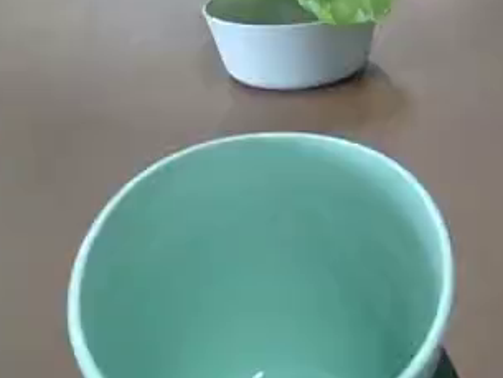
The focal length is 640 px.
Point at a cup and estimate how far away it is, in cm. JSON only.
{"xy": [261, 288], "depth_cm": 16.0}
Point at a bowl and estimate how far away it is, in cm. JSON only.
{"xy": [272, 47], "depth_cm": 38.1}
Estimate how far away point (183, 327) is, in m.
0.154
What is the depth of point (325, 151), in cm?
14.1
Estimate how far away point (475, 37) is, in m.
0.481
